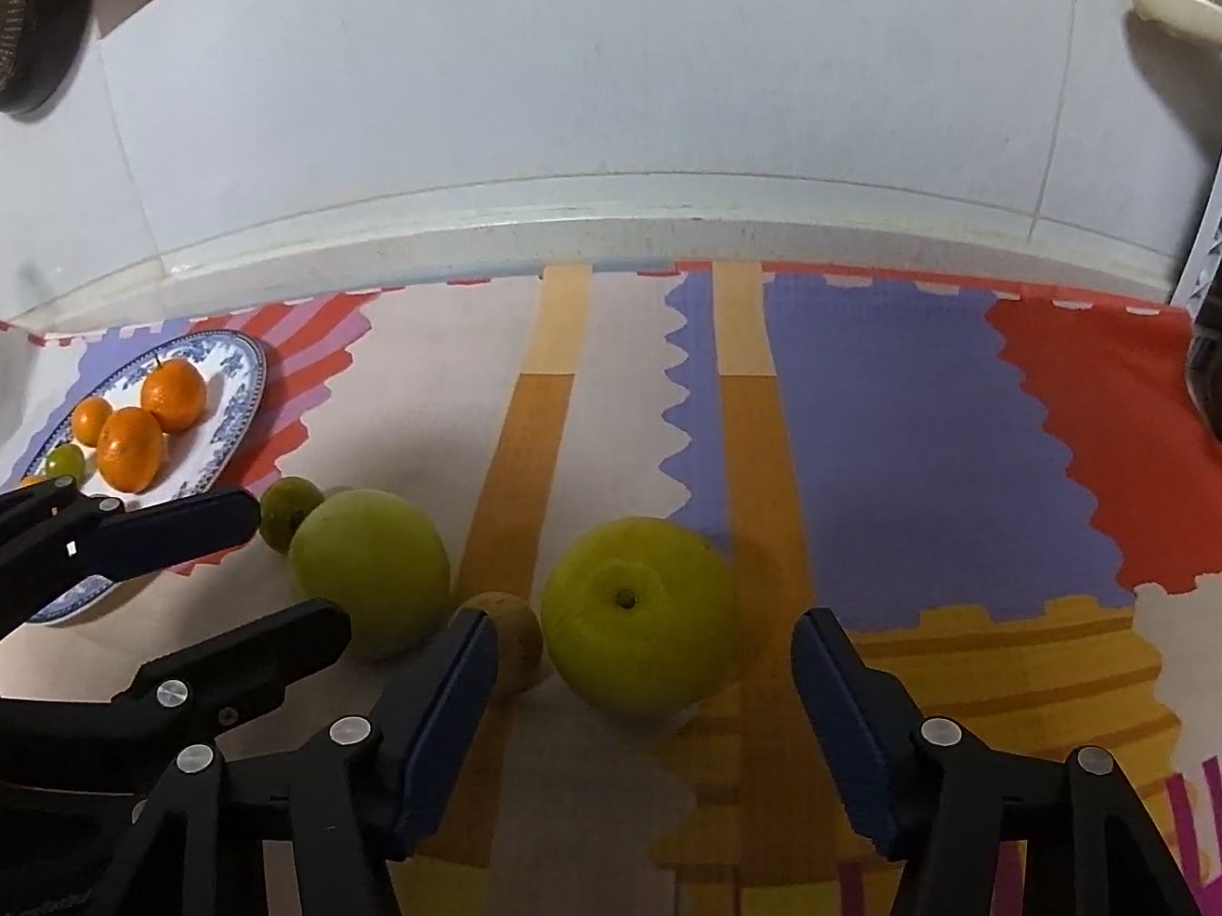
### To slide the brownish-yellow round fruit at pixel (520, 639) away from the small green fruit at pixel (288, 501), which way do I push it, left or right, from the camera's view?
Right

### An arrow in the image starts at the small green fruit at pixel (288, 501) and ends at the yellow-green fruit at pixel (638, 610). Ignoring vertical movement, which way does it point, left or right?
Right

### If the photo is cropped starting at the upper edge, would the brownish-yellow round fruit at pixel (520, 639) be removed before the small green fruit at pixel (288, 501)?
No

